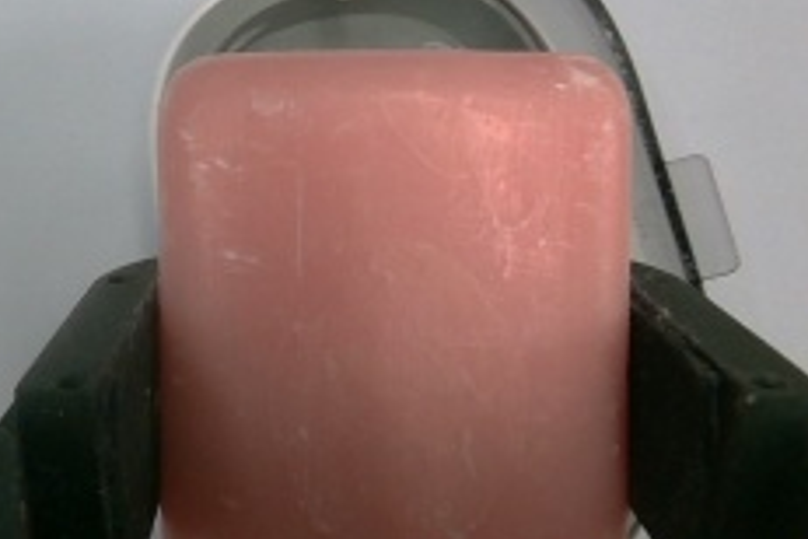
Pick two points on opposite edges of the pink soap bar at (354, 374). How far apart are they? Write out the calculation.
Real span ≈ 5.0 cm
Endpoints: (162, 374), (624, 374)
Apparent span = 624 - 162 = 462 px
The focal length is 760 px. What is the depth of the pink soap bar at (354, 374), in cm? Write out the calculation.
Depth = focal length · real span / apparent span = 760 · 5.0 / 462 = 8.2 cm
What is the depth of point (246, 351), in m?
0.080
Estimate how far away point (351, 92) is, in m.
0.078
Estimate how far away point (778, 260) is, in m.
0.189
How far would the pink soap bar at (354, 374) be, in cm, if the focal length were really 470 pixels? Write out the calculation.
Depth = focal length · real span / apparent span = 470 · 5.0 / 462 = 5.1 cm
